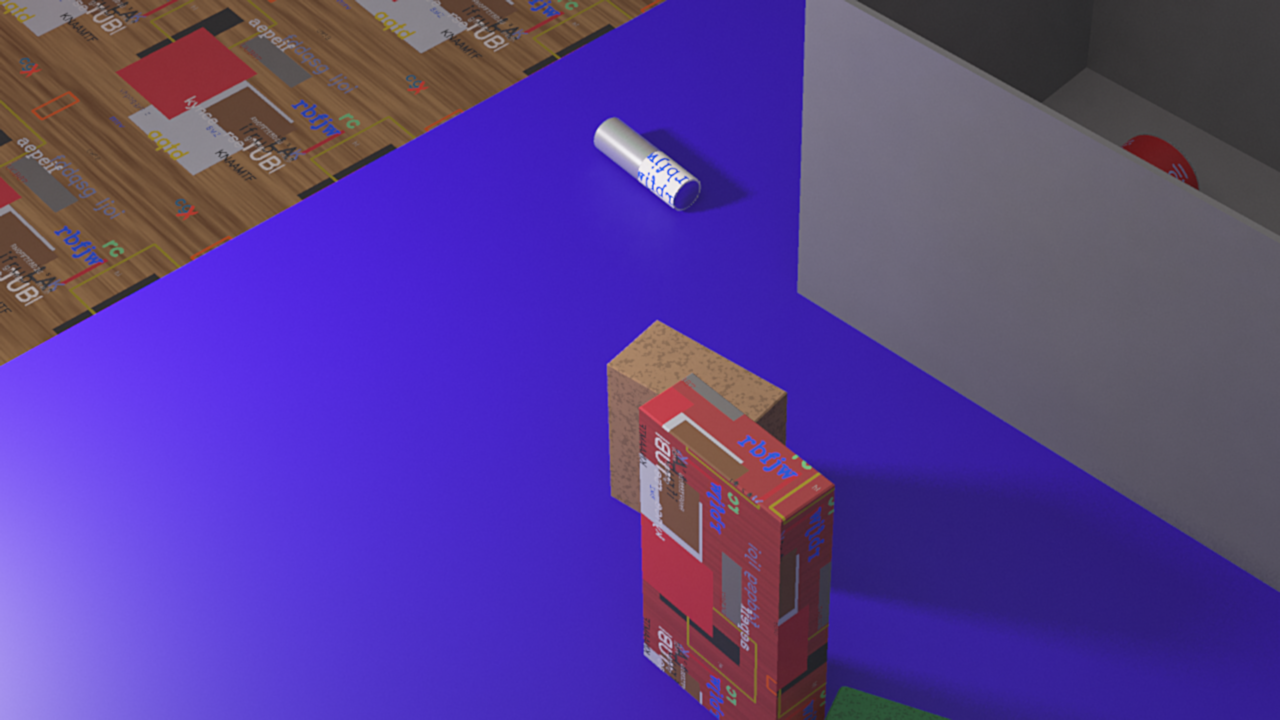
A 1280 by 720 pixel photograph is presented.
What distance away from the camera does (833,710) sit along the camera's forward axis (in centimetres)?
149.5

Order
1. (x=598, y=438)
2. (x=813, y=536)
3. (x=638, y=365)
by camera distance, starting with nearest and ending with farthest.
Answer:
(x=813, y=536) → (x=638, y=365) → (x=598, y=438)

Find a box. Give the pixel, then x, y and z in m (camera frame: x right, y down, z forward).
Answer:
(733, 558), at (0.043, 0.091, 1.441)

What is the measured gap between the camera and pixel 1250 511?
157.0cm

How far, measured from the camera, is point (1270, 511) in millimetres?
1559

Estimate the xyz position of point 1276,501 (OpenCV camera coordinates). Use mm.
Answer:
(313, 70, 1552)

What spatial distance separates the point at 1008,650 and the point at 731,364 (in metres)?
0.197

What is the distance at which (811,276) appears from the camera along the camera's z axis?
1.727m

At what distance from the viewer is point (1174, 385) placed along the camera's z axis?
1.558 meters

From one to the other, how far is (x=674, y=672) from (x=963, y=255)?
265 mm

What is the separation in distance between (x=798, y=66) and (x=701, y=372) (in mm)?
368

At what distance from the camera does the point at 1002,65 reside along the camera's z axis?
70.34 inches

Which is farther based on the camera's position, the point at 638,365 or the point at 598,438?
the point at 598,438

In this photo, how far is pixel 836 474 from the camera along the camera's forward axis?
1.649 metres

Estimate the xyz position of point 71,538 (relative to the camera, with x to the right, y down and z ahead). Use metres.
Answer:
(-0.293, 0.092, 1.626)

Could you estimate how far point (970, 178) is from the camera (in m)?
1.582

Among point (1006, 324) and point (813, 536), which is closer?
point (813, 536)

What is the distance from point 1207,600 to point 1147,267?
0.181 meters
